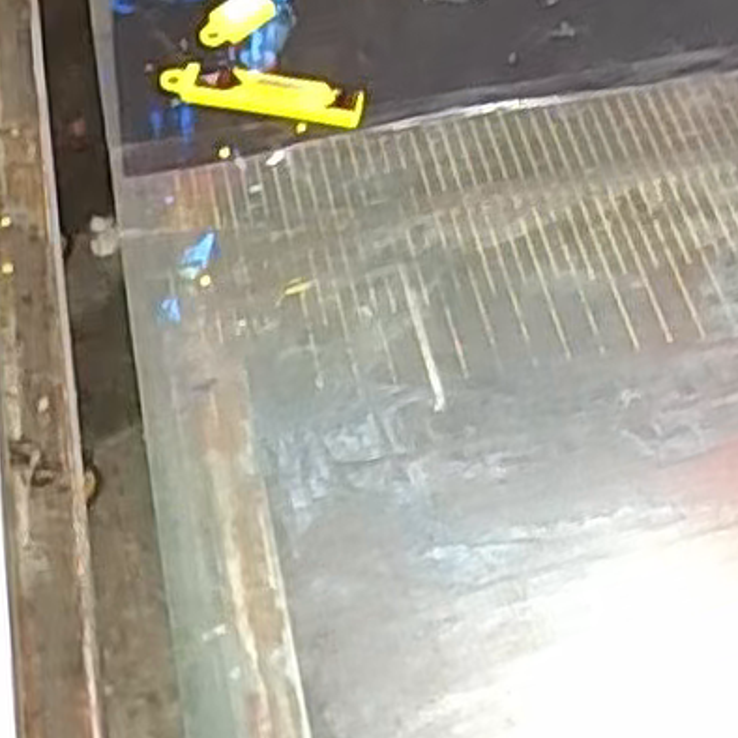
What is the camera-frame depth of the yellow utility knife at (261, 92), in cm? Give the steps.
Opposite edges: (159, 80), (363, 111)
Physical size parallel to the image plane ~ 13.0 cm
Size in the image = sqrt((363 - 159)**2 + (111 - 80)**2) = 206 px
Focal length ~ 1260 px
Distance = focal length * physical size / size in the image = 1260 * 13.0 / 206 = 79.5 cm
